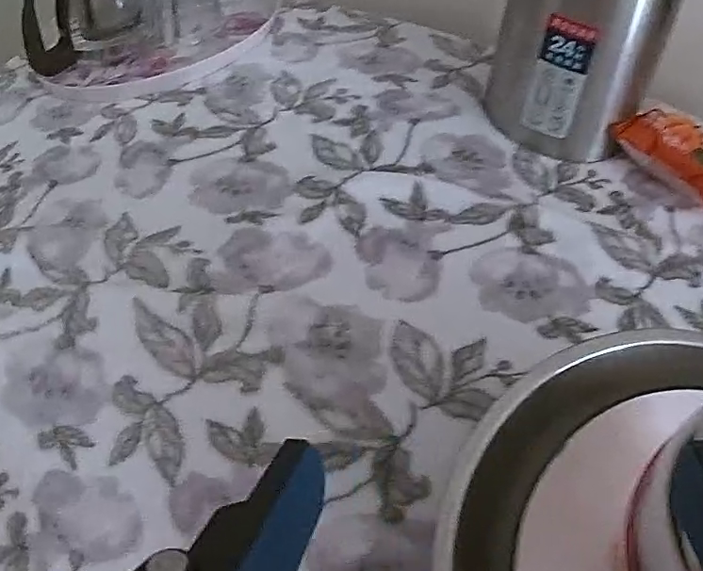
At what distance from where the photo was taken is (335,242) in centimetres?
36.2

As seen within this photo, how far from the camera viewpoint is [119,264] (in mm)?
353

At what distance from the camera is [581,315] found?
32.9 cm

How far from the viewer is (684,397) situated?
0.229 metres

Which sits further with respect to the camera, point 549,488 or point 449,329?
point 449,329

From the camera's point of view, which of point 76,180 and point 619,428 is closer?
point 619,428

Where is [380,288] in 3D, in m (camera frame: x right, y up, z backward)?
(0.017, -0.002, -0.341)

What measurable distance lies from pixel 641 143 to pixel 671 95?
0.545ft

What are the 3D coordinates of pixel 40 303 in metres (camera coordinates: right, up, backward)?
(-0.204, -0.010, -0.336)

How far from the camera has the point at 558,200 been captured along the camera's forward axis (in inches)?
15.35

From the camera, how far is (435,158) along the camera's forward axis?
0.415 m

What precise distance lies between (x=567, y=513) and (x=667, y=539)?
0.070 meters

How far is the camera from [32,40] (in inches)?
17.39

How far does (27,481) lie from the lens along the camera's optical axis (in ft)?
0.874

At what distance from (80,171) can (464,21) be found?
390 mm

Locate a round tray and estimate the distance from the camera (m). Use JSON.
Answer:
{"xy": [157, 74], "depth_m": 0.484}

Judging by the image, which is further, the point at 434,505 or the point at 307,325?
the point at 307,325

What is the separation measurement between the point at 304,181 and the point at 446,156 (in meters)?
0.106
